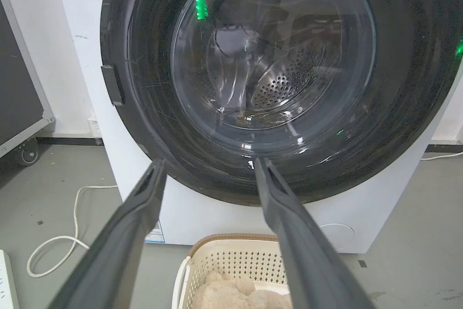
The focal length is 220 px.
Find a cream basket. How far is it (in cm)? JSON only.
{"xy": [241, 255], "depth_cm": 49.6}
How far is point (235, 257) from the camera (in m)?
0.50
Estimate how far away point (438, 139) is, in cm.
95.3
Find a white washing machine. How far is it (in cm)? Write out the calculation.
Position in the image: (300, 79)
Edges: (98, 123), (437, 123)
Span in pixels = 437 - 98 = 339 px
Real span ≈ 59.4 cm
Distance from the camera = focal length · real span / span in pixels = 220 · 59.4 / 339 = 38.5 cm
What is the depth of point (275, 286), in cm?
50.9
